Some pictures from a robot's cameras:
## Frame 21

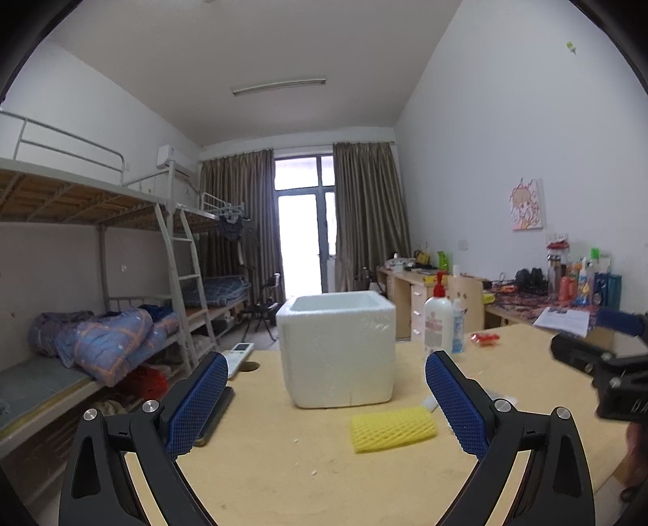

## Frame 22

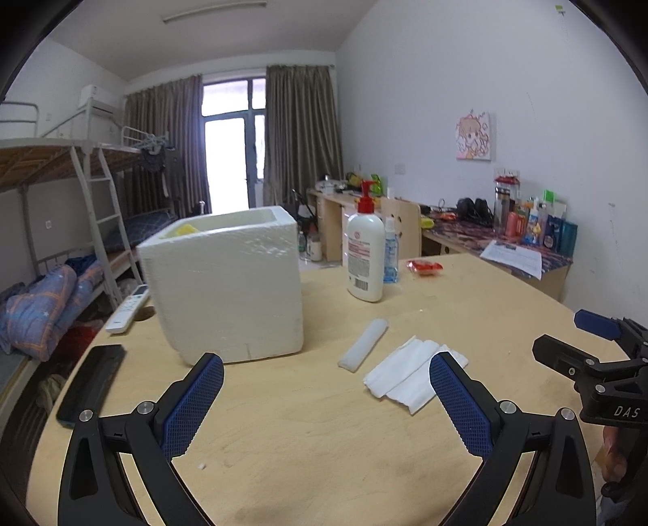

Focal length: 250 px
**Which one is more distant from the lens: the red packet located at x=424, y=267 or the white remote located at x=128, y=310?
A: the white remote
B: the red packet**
B: the red packet

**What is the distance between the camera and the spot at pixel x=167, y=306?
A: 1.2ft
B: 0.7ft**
B: 0.7ft

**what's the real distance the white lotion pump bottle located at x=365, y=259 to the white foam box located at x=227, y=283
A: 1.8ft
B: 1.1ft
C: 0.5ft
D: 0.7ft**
D: 0.7ft

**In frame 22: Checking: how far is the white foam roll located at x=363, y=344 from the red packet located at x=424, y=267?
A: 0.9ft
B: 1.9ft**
A: 0.9ft

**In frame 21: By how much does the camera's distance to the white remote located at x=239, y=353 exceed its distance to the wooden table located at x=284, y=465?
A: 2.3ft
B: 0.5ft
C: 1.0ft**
C: 1.0ft

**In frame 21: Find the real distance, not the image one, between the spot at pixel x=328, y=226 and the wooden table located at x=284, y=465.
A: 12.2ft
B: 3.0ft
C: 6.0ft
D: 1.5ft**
A: 12.2ft

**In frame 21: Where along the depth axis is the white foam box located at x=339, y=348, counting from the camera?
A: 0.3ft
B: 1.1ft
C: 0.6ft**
B: 1.1ft

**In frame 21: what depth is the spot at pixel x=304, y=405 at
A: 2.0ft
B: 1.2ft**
B: 1.2ft

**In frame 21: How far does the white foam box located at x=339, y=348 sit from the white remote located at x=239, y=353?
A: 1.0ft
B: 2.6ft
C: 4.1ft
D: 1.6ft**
A: 1.0ft

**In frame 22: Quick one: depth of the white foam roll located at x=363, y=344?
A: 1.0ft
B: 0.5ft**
A: 1.0ft

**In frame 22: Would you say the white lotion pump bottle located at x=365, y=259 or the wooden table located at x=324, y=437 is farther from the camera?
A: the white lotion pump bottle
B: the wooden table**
A: the white lotion pump bottle

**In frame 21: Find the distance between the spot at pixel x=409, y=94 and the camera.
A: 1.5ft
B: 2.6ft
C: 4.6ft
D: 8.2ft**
D: 8.2ft

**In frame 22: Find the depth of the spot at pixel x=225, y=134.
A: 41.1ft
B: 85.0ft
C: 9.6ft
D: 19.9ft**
C: 9.6ft

